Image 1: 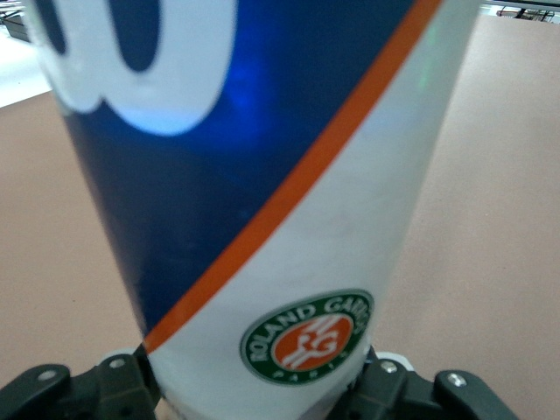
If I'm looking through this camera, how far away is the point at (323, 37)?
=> Approx. 3.9 centimeters
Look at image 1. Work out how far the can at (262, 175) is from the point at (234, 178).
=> Approx. 0.4 centimeters
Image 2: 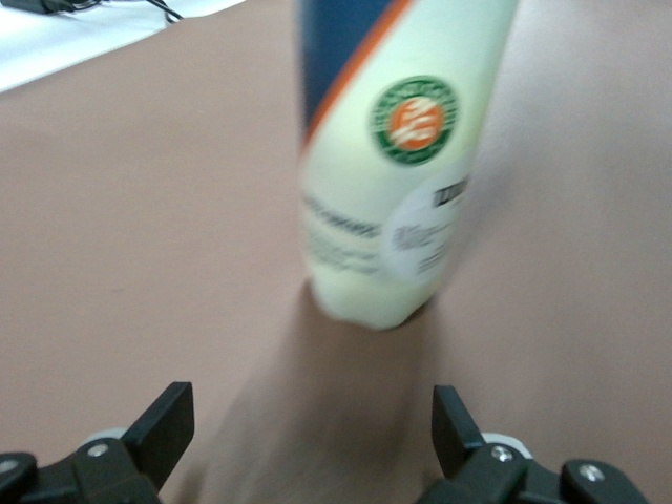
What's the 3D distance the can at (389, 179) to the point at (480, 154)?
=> Approx. 24.0 centimeters
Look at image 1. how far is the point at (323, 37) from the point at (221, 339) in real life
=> Approx. 5.4 centimeters
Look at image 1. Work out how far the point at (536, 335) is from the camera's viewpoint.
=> Approx. 20.2 centimeters
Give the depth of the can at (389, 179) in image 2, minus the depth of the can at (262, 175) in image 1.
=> 9.2 centimeters
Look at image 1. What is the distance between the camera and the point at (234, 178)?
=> Approx. 4.7 centimeters
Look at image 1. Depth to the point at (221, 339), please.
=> Approx. 6.5 centimeters
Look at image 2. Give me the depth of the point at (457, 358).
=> Approx. 20.0 centimeters
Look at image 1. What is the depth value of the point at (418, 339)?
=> Approx. 19.8 centimeters
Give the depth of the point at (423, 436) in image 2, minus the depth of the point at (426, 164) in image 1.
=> 6.7 centimeters
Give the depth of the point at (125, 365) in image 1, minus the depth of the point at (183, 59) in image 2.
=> -37.3 centimeters
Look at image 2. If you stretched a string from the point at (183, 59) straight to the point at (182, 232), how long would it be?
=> Approx. 32.3 centimeters
